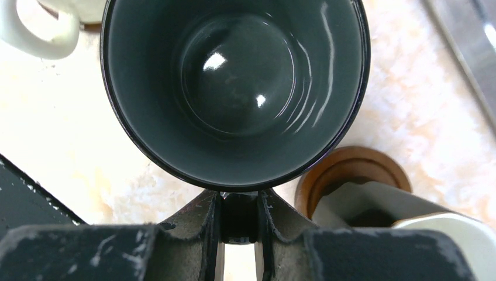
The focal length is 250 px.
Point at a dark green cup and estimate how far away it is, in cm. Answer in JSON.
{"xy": [236, 74], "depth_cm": 15.5}
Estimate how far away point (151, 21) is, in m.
0.121
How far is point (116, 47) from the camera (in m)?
0.108
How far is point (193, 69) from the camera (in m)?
0.151
